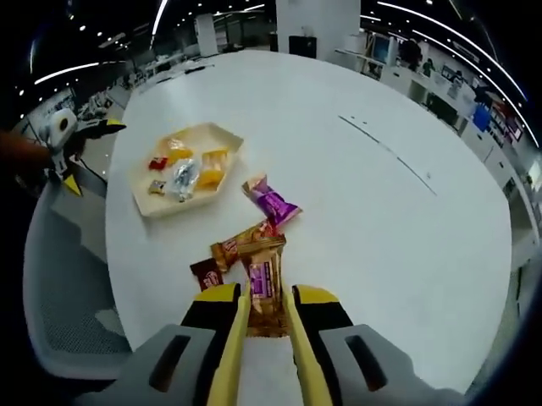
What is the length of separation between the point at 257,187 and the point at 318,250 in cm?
11.7

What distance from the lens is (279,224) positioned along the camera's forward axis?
8.63 inches

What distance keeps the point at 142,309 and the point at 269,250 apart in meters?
0.201

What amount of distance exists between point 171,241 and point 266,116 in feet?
1.101

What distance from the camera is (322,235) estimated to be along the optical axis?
218mm

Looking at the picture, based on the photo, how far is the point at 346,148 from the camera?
0.310 meters

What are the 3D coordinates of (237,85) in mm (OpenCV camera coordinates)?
(-110, -441, 539)

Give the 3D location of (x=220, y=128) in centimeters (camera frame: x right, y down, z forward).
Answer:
(-9.0, -14.9, 30.9)

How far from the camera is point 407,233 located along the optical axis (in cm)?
20.6

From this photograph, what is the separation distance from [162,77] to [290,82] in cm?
104.8

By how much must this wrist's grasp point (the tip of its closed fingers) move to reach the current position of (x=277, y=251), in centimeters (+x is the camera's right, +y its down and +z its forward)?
(-0.4, -2.0, 0.8)

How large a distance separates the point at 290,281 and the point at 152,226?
0.712 ft

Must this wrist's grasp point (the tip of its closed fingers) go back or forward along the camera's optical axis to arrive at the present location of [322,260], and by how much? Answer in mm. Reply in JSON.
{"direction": "forward", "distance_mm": 72}

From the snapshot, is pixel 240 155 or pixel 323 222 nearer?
pixel 323 222

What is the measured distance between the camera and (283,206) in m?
0.224

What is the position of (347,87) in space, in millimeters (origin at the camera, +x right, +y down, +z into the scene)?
(304, -455, 521)

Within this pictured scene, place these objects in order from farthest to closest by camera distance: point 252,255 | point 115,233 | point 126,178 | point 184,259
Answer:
point 126,178 > point 115,233 > point 184,259 > point 252,255

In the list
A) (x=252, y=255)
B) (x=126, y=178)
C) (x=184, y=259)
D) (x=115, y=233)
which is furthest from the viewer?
(x=126, y=178)

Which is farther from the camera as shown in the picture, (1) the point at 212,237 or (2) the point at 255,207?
(2) the point at 255,207

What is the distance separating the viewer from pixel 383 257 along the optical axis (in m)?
0.193

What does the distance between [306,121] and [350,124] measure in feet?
0.349

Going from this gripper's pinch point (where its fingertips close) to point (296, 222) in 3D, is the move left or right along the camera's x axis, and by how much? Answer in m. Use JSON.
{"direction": "right", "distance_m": 0.026}

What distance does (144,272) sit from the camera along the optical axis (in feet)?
0.643

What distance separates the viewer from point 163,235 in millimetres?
228

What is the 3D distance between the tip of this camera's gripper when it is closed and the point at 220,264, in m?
0.094

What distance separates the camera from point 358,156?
0.296m

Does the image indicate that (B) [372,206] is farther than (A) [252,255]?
Yes
